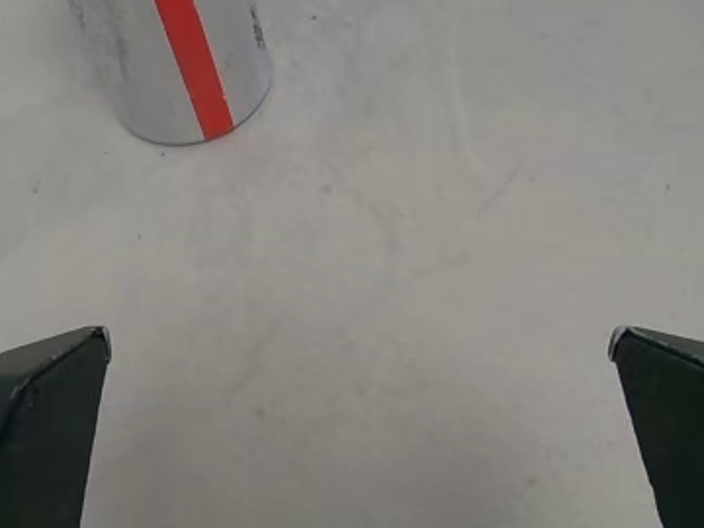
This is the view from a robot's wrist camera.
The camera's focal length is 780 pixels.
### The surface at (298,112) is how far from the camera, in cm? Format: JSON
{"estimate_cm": 22.9}

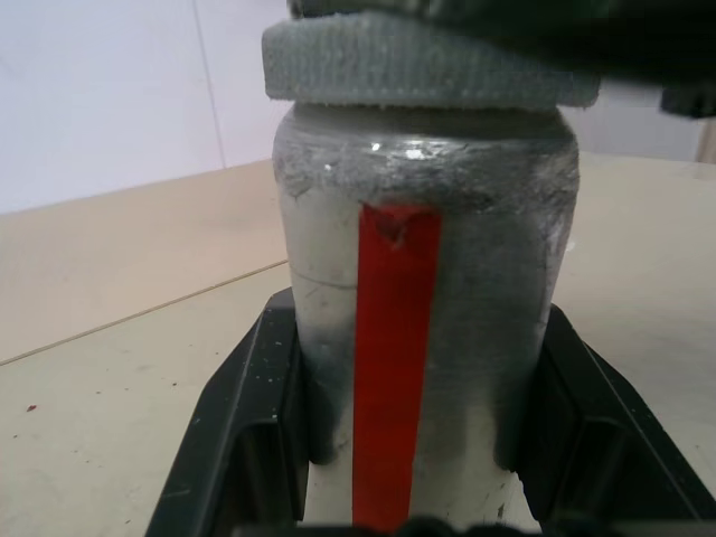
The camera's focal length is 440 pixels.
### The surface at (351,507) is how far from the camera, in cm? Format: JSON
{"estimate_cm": 7.5}

